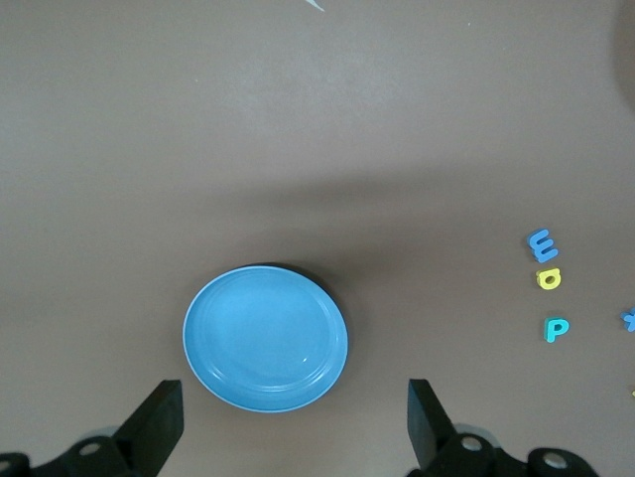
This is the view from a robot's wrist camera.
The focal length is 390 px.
Can the hand, opened 8 cm, get around the blue plate?
Answer: no
